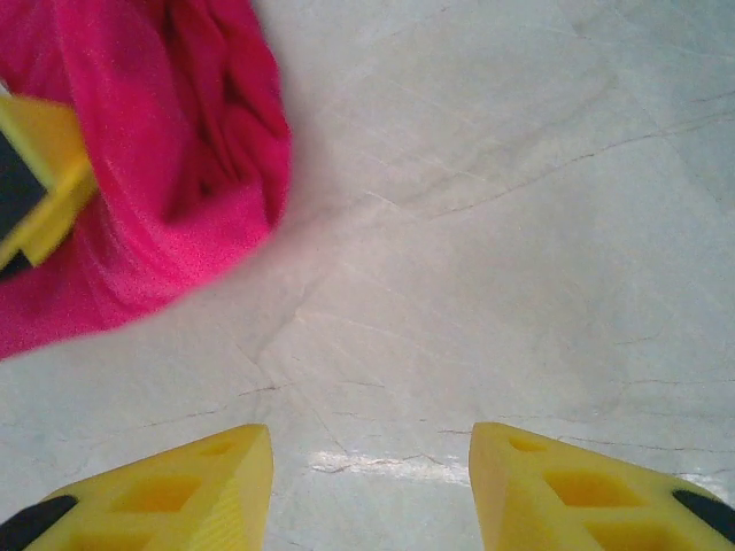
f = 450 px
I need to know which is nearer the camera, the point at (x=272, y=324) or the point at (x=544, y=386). point at (x=544, y=386)
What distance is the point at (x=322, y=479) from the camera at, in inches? 9.2
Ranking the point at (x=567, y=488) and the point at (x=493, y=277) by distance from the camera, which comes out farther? point at (x=493, y=277)
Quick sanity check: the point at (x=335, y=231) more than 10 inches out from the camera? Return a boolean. false
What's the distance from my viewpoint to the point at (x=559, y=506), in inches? 2.4
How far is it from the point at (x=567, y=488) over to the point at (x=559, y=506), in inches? 0.5
